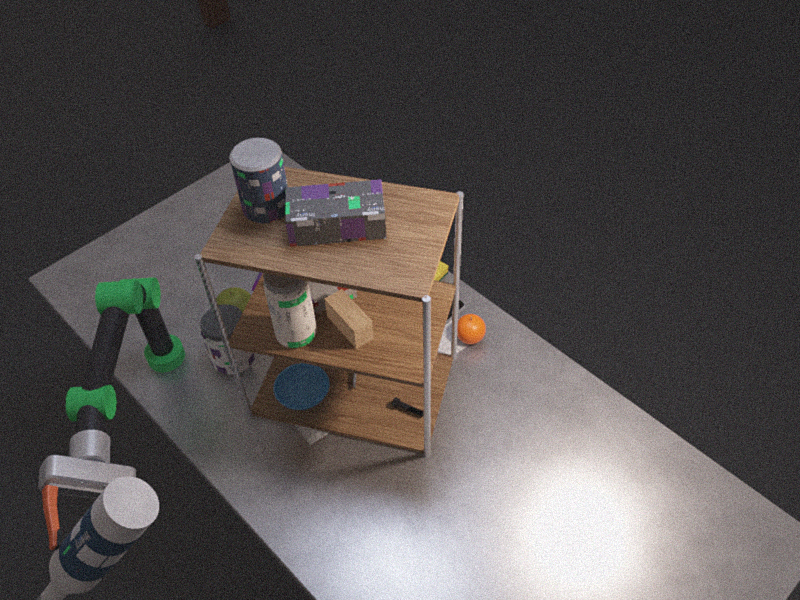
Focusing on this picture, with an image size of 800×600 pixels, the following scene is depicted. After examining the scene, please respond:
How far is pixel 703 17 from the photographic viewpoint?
11.496 ft

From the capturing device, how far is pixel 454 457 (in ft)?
4.609

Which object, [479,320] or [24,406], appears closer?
[479,320]

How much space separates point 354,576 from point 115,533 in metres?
0.418

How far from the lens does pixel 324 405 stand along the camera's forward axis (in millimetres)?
1472

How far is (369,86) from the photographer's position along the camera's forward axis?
3.238 metres

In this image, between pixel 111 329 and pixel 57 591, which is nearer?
pixel 57 591

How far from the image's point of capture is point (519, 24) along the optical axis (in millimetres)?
3510

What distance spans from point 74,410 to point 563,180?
202.2 cm

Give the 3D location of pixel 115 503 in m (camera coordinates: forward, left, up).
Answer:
(1.015, 0.368, -0.263)

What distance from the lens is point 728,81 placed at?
3.189 metres

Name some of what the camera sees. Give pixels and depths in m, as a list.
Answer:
- bottle (101, 537): 1.019 m
- block (349, 318): 1.273 m

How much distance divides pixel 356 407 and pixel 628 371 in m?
1.109

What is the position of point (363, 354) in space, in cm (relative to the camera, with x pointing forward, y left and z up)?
(128.4, 6.0, -8.9)

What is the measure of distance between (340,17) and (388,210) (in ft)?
8.765

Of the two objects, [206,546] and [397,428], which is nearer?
[397,428]

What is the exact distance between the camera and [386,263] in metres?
1.126

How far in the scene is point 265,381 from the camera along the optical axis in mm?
1511
